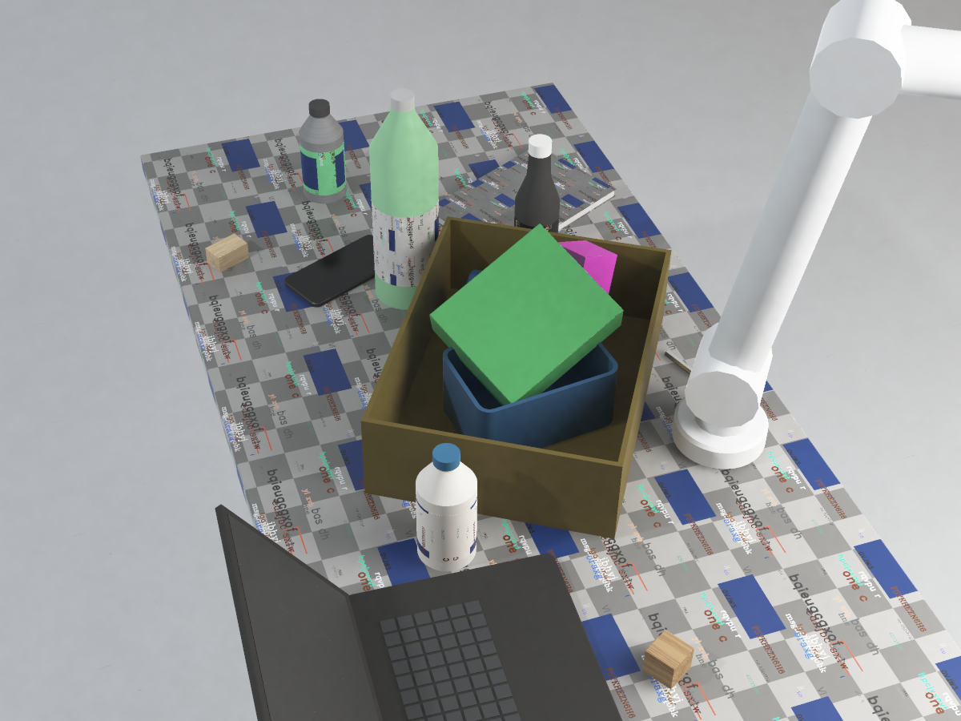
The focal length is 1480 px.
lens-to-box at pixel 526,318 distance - 1.78 metres
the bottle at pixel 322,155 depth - 2.13 metres
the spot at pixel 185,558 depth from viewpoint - 2.66 metres
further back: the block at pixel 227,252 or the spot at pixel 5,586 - the spot at pixel 5,586
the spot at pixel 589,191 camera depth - 2.19 metres
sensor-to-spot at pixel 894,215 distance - 3.46 metres
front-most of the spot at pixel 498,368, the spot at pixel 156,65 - the spot at pixel 498,368
